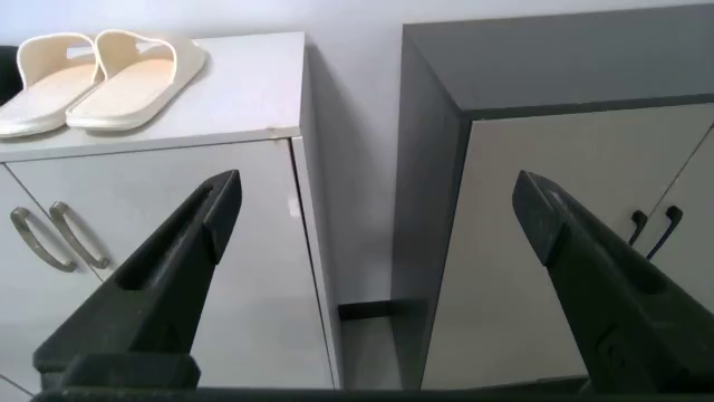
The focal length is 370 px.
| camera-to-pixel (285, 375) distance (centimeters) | 69.3 |
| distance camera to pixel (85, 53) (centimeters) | 47.6 |
